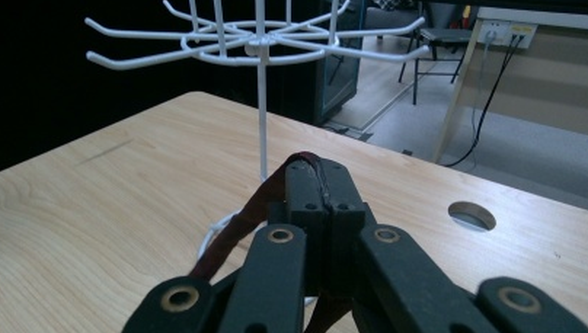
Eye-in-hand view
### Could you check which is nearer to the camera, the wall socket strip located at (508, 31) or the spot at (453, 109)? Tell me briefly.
That would be the wall socket strip located at (508, 31).

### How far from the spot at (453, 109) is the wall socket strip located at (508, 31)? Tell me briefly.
The distance is about 37.1 cm.

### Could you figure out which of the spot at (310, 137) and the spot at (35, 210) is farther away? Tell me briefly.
That's the spot at (310, 137).

